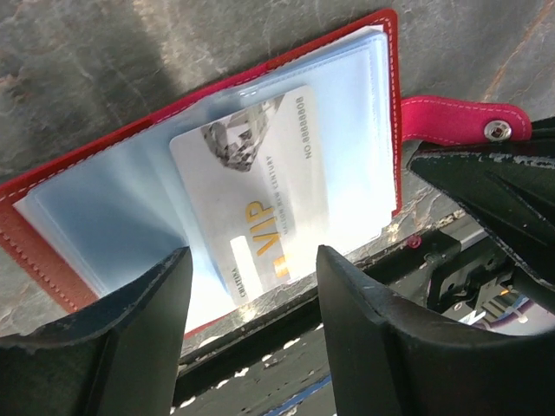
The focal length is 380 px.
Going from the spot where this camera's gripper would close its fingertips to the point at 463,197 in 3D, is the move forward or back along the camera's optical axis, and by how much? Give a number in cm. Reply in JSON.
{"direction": "forward", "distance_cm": 2.7}

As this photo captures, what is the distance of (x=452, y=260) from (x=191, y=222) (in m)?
0.206

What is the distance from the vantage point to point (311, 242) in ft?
0.565

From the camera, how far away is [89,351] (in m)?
0.058

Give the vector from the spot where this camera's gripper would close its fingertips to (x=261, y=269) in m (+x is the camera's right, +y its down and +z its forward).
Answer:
(0.003, 0.008, 0.016)

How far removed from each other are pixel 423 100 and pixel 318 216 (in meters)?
0.070

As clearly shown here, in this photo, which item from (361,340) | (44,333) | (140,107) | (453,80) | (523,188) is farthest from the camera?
(453,80)

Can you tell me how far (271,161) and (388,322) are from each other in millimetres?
79

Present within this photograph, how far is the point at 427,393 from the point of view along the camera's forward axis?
0.188ft

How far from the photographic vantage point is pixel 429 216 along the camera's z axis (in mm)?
231

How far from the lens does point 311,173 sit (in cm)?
15.3

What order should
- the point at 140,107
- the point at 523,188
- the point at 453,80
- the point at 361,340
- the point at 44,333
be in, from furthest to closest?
the point at 453,80, the point at 523,188, the point at 140,107, the point at 361,340, the point at 44,333

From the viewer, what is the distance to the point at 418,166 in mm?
180

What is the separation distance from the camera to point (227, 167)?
0.439 feet

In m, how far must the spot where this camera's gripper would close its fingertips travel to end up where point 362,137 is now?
0.066

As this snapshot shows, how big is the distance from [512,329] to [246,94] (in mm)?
395

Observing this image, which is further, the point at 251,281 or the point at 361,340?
the point at 251,281

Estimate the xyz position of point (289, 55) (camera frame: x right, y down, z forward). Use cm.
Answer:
(0.4, -5.4, 13.4)

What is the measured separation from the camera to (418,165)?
179 millimetres

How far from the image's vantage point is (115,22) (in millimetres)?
104

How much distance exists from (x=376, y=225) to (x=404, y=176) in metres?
0.033

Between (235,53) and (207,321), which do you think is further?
(207,321)

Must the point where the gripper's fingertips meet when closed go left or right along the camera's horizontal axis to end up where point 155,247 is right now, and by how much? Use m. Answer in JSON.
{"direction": "left", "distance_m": 0.036}

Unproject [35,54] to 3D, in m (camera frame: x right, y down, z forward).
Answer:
(-0.065, -0.042, 0.098)

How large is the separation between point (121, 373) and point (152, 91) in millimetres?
84

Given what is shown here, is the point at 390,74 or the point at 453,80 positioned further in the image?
the point at 453,80

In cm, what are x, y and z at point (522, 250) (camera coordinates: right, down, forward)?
(10.5, 1.8, 16.6)
